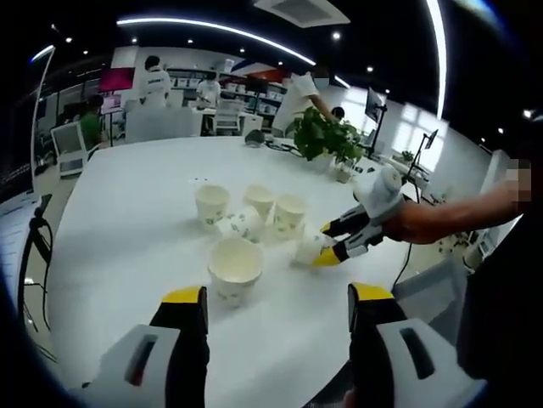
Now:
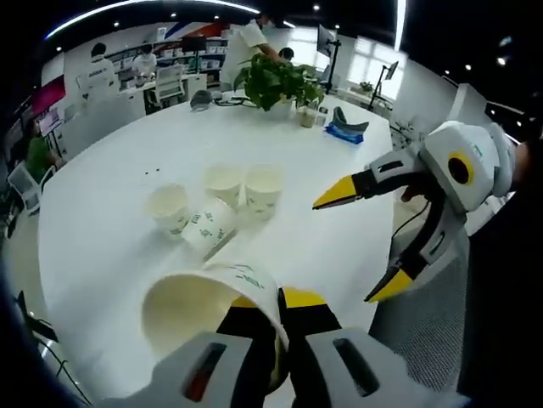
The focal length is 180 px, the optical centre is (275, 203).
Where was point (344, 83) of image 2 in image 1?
[387, 151]
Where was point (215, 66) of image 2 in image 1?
[272, 112]
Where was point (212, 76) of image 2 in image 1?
[267, 121]
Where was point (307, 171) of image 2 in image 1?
[331, 215]
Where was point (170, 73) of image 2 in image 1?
[230, 106]
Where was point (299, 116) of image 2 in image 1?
[336, 172]
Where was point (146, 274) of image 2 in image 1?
[170, 245]
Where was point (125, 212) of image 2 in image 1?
[169, 198]
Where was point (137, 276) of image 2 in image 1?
[162, 244]
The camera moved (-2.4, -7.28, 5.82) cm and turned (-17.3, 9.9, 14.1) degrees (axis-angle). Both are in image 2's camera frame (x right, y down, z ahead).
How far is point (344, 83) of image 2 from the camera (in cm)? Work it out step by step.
Same point in image 1: (387, 151)
Lens distortion: too large to triangulate
Estimated depth: about 410.3 cm
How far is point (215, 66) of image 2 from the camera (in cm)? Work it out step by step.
Same point in image 1: (272, 112)
Lens distortion: too large to triangulate
Estimated depth: about 383.5 cm
